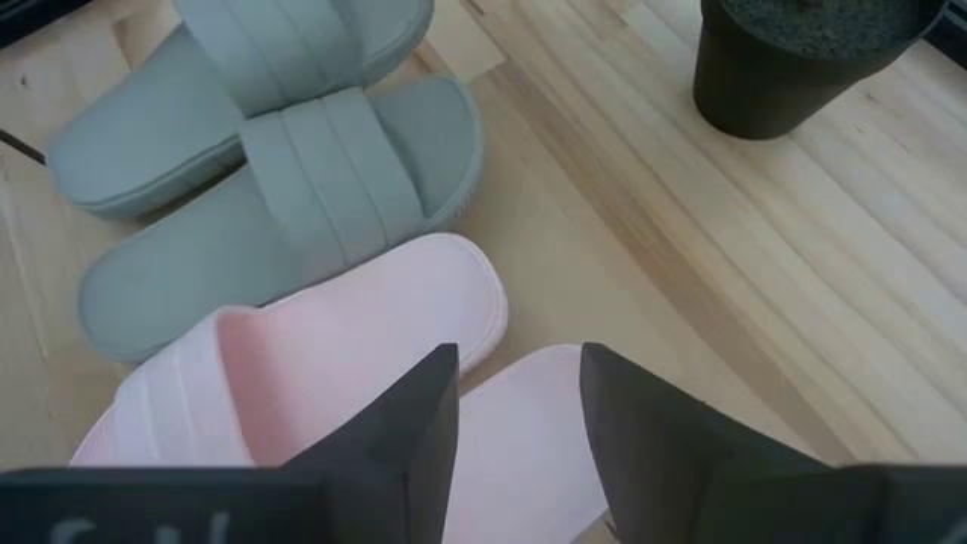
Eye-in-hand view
What two moves in the plane at right angles to the fingers would put the TCP in line with the dark pot at (807, 61)? Answer in a sentence.
The move is 16.0 cm to the right and 7.2 cm up.
The dark pot at (807, 61) — how far ahead of the fingertips along the approach axis? Tell me briefly.
18.0 cm in the pointing direction.
